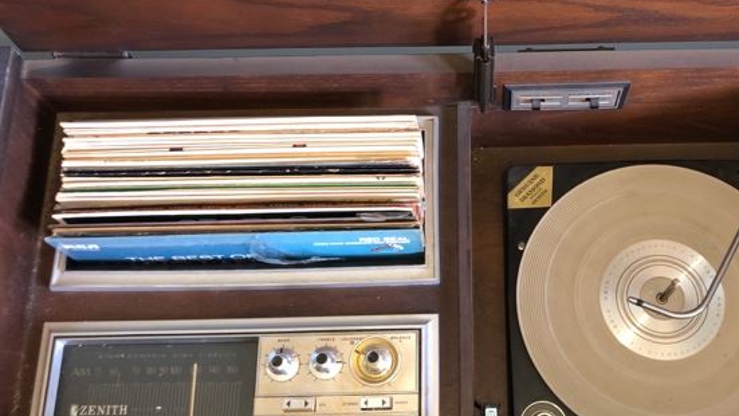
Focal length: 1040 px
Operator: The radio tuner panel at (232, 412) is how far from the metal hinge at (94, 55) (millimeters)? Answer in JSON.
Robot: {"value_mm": 367}
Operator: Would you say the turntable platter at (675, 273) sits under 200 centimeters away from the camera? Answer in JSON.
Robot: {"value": true}
